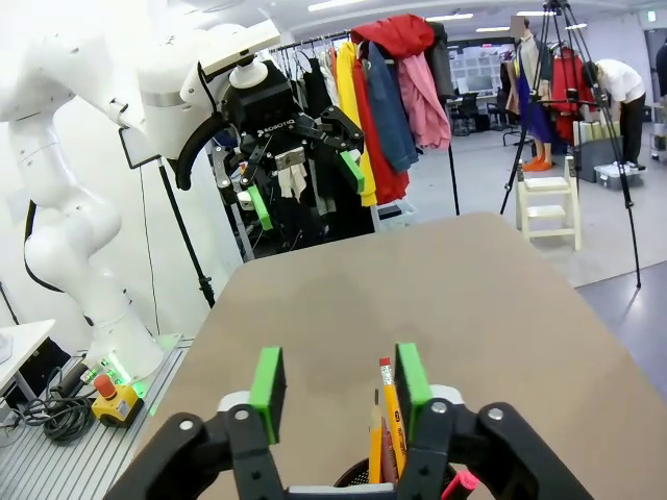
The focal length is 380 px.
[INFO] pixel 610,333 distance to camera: 36.8 cm
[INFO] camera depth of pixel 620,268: 193.1 cm
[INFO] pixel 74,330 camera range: 165.2 cm
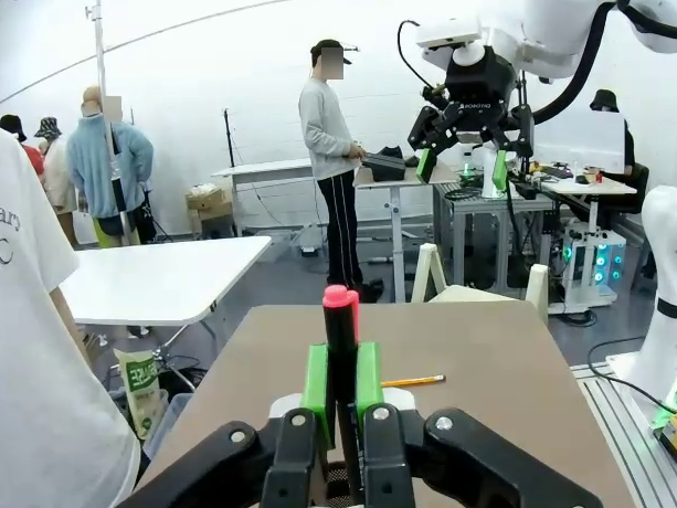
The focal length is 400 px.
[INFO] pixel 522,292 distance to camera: 231.4 cm
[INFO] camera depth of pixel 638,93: 269.6 cm
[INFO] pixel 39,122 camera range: 414.1 cm
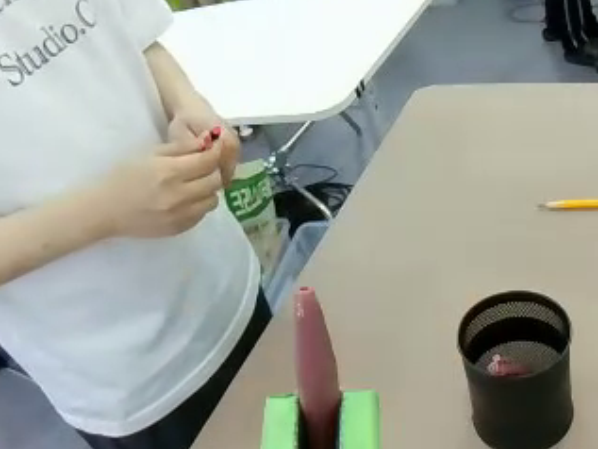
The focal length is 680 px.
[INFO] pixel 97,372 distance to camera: 70.0 cm
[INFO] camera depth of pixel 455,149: 84.6 cm
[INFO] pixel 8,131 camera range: 55.0 cm
